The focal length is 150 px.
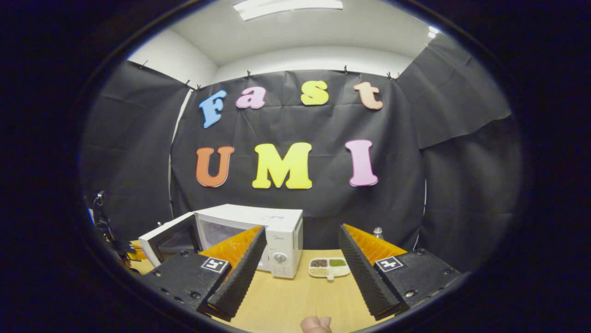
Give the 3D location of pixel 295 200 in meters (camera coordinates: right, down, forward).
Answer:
(-0.010, 0.200, 0.820)

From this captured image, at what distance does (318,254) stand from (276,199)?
16.74 inches

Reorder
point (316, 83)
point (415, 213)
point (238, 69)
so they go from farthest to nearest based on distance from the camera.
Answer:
point (238, 69), point (316, 83), point (415, 213)

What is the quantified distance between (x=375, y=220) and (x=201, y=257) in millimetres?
917

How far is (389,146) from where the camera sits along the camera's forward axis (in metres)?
0.80

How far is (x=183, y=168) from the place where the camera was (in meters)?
0.93

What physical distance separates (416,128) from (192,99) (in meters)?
1.93

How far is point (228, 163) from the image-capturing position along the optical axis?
900 mm

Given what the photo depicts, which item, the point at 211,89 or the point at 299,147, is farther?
the point at 211,89

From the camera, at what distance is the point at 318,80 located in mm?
907

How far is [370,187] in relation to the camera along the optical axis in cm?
77.8

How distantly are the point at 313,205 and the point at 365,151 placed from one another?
462 millimetres

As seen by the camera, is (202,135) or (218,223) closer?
(218,223)

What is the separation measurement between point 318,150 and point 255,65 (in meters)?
1.20

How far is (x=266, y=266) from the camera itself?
44.3 cm

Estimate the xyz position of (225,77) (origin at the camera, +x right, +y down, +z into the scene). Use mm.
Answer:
(-731, -1057, 1095)

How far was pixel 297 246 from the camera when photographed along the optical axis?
1.643 ft

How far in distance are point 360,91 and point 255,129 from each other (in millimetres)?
809

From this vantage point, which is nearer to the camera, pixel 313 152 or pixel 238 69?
pixel 313 152

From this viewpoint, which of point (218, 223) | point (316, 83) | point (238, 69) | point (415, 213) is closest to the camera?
point (218, 223)

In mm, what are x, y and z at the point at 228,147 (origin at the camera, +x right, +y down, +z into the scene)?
(-463, -171, 912)

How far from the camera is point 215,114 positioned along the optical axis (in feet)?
3.14

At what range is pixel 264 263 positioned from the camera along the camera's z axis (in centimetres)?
44.4
